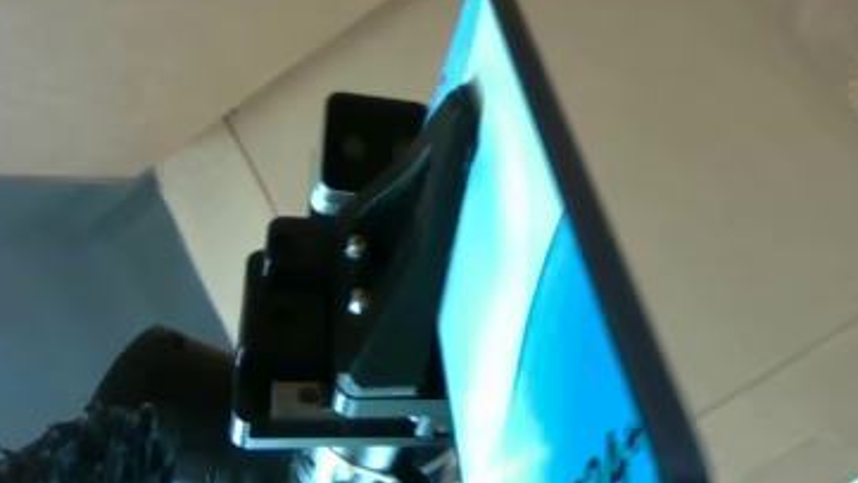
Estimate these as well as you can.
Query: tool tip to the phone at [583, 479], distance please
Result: 2.1 centimetres
